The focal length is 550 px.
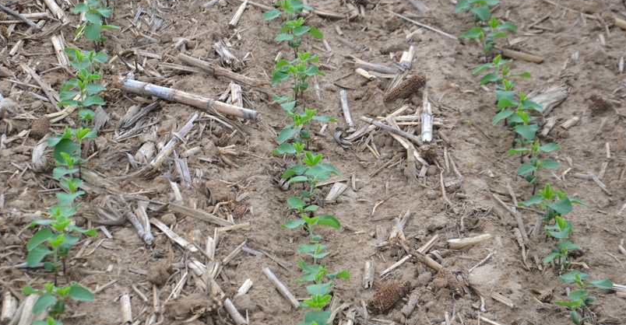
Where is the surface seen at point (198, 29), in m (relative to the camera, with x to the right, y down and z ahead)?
(-0.89, -1.04, 4.26)

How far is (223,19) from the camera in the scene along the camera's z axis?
435 cm

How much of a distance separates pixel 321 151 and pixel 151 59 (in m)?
1.45

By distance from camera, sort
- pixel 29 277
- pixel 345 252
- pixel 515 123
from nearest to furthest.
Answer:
1. pixel 29 277
2. pixel 345 252
3. pixel 515 123

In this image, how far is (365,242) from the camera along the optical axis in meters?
3.26

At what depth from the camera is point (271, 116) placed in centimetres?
387

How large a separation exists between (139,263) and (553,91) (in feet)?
10.6

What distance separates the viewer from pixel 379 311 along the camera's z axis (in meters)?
2.95

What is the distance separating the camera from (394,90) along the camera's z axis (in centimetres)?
403

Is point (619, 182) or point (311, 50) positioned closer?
point (619, 182)

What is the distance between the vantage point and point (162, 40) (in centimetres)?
417

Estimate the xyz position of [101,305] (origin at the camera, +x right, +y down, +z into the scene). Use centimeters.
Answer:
(-104, 71, 270)

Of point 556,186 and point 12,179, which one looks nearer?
point 12,179

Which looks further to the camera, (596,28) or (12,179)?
(596,28)

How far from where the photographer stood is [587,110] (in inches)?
160

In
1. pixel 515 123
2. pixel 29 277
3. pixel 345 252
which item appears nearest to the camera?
pixel 29 277

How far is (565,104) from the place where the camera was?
412cm

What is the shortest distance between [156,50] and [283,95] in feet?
3.39

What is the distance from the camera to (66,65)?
3.81 meters

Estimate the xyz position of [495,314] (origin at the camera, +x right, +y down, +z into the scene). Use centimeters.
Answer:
(98, 81, 292)

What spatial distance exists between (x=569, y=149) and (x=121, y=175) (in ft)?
9.99

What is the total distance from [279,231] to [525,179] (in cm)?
173

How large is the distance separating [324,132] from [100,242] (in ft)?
5.48
